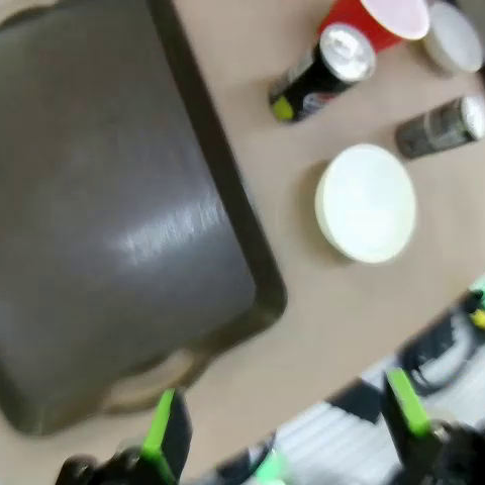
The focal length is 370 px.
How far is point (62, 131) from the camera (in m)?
0.270
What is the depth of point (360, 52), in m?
0.263
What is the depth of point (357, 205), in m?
0.361
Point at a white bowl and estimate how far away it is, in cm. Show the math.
Location: (364, 204)
Edges: (365, 144), (365, 262)
Size in pixels = 262 − 144 = 118 px
Real size ≈ 12.0 cm
Depth = focal length × real size / size in pixels = 370 × 12.0 / 118 = 37.6 cm
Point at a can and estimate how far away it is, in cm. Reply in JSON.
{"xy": [342, 60], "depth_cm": 25.7}
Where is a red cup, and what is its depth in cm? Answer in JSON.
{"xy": [389, 22], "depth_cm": 29.4}
